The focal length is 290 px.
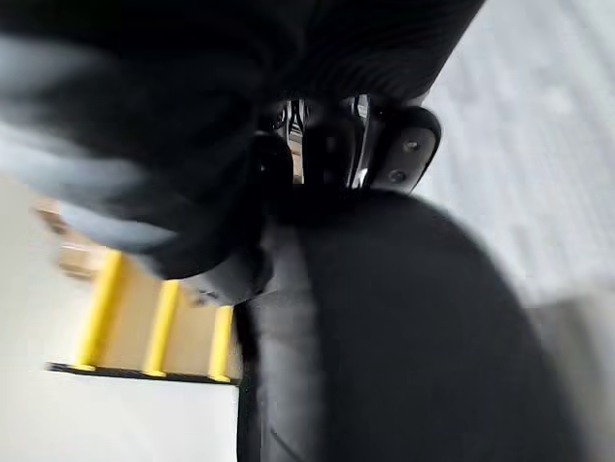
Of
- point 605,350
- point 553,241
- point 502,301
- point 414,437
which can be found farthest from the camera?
point 553,241

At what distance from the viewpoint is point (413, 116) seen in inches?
3.31

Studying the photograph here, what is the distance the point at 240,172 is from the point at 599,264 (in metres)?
0.75

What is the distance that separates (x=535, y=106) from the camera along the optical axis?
2.434ft

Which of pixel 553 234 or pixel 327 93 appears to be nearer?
pixel 327 93

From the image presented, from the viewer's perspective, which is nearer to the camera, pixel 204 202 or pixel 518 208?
pixel 204 202

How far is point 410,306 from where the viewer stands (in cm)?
7.9

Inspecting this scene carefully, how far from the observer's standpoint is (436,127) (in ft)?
0.29

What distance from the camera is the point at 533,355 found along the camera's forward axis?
76mm

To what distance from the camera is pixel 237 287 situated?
91 millimetres

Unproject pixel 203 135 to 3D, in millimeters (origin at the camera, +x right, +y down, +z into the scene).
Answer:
(-20, -18, 55)

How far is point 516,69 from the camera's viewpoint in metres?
0.81

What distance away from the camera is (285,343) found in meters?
0.07

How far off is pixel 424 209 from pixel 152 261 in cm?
8.3

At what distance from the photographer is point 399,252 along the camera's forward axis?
0.282ft

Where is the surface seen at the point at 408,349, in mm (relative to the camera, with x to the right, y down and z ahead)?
(25, 29, 73)

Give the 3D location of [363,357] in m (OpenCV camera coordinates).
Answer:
(0.014, 0.031, 0.071)

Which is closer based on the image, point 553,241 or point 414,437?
point 414,437

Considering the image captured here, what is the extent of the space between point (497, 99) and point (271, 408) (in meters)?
1.04

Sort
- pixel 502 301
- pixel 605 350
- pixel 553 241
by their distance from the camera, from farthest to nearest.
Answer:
1. pixel 553 241
2. pixel 605 350
3. pixel 502 301

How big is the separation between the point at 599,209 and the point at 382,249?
2.400 ft

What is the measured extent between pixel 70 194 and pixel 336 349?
0.07 m

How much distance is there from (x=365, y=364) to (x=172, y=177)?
60 mm
